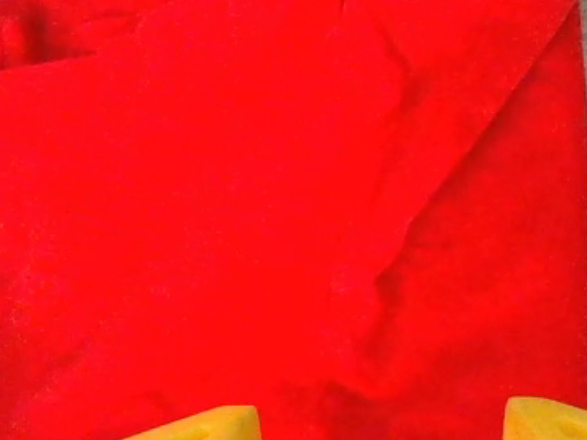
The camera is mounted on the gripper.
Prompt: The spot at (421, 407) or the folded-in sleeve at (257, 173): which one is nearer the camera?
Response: The spot at (421, 407).

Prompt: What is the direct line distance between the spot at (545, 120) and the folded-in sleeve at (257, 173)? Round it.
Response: Roughly 8 centimeters.

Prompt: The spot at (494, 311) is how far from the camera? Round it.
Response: Roughly 15 centimeters.

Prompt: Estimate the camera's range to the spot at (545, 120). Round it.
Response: Roughly 14 centimeters.

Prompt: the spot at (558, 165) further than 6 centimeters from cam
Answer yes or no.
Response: Yes.

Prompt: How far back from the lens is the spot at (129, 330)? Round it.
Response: Roughly 22 centimeters.

